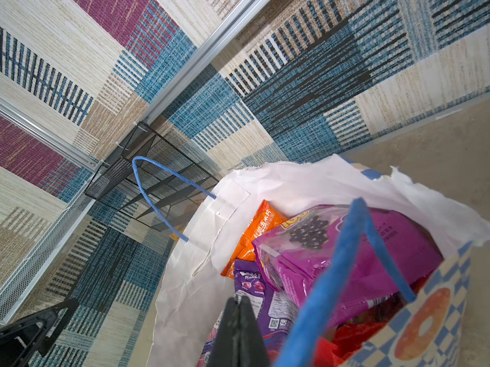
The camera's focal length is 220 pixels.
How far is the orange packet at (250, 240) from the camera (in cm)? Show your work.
Actual size ≈ 13.0 cm
Edges: (223, 275), (275, 210)
Size in pixels = √((275 − 223)² + (275 − 210)²) = 83 px
Depth = focal length × actual size ÷ size in pixels = 220 × 13.0 ÷ 83 = 34.5 cm
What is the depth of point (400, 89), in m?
0.444
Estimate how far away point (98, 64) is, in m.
0.530
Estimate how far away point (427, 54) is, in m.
0.394
